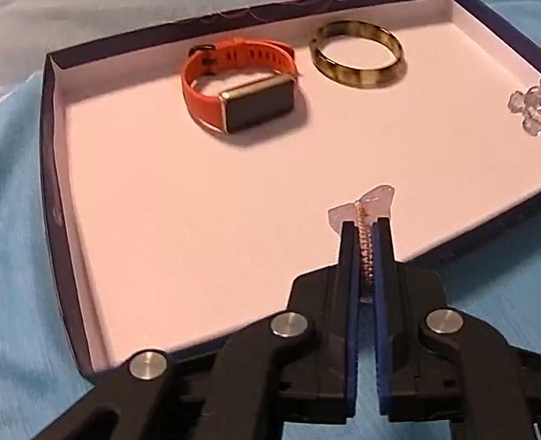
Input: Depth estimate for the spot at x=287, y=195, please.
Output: approx. 21.7 centimetres
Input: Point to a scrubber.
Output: not in view
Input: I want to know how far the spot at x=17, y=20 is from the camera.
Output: approx. 38.9 centimetres
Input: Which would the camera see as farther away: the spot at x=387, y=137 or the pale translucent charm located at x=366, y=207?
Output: the spot at x=387, y=137
